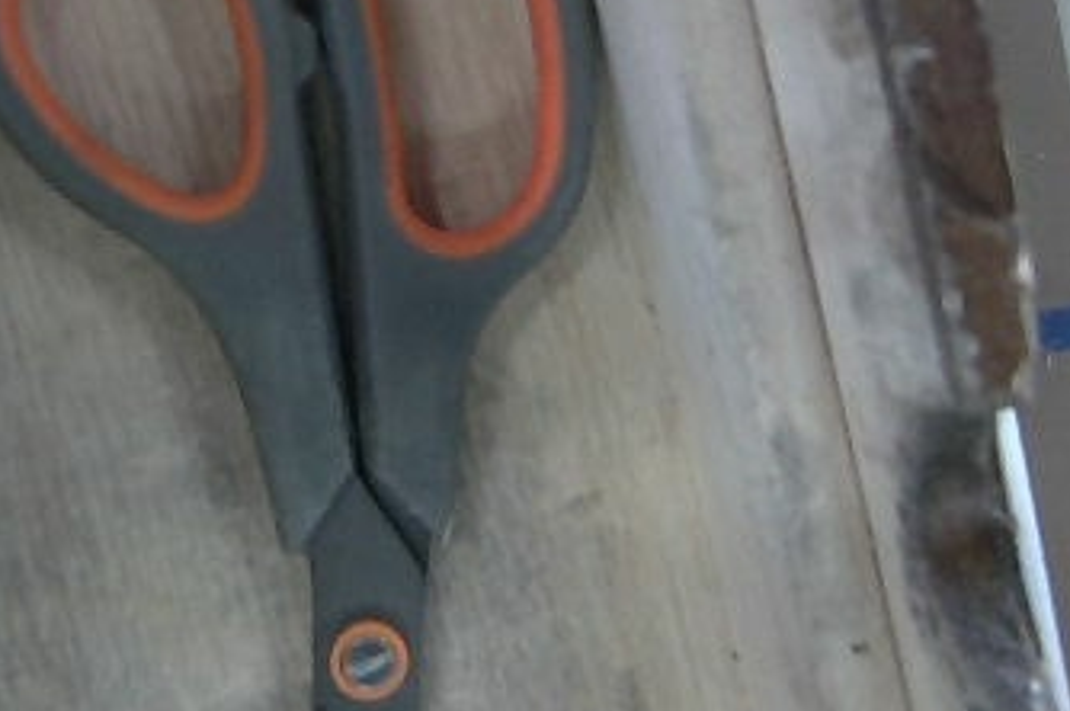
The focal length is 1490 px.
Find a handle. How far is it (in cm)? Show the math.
Pixel: (424, 277)
Opposite edges: (348, 143), (592, 107)
Size in pixels = √((592 - 348)² + (143 - 107)²) = 247 px
Physical size ≈ 3.2 cm
Distance = focal length × physical size / size in pixels = 1490 × 3.2 / 247 = 19.3 cm
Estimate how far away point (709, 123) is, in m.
0.168
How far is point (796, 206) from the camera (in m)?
0.156
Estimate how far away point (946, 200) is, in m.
0.132
